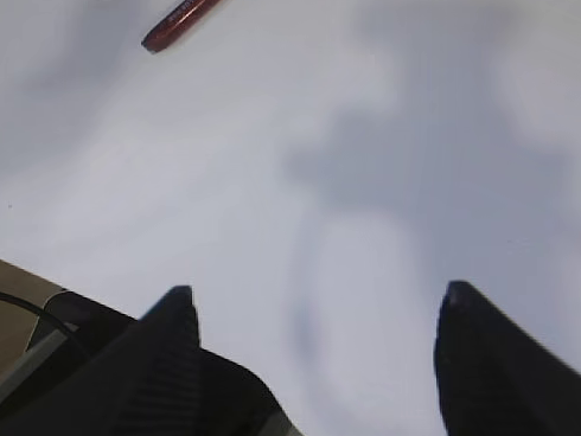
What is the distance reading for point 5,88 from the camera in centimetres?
40.1

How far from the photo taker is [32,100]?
0.397m

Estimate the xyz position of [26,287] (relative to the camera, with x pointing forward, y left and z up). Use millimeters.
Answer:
(1205, 522, -135)

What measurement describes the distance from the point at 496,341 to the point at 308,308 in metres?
0.274

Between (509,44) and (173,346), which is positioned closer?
(173,346)

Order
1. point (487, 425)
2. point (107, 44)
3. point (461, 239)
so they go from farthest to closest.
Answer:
point (107, 44)
point (461, 239)
point (487, 425)

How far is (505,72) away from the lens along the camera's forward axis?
0.354m

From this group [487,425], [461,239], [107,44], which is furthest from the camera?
[107,44]

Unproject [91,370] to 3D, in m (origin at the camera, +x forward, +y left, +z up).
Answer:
(0.089, 0.029, -0.022)

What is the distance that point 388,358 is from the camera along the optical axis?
35.4cm

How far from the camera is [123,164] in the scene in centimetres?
38.5

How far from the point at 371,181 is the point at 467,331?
0.268 metres

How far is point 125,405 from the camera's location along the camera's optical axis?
8.1cm

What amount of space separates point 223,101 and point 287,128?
0.152 ft

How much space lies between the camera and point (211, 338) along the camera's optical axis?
14.56 inches

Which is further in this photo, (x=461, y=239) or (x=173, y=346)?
(x=461, y=239)

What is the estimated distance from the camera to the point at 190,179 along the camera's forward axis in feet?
1.241

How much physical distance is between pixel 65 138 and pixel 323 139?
17.1cm

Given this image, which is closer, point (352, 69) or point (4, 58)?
point (352, 69)

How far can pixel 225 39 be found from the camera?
38.1 centimetres

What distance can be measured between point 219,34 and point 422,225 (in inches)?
7.16

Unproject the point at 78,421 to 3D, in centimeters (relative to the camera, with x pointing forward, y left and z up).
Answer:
(7.6, 2.6, -2.5)

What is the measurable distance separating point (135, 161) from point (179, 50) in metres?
0.079
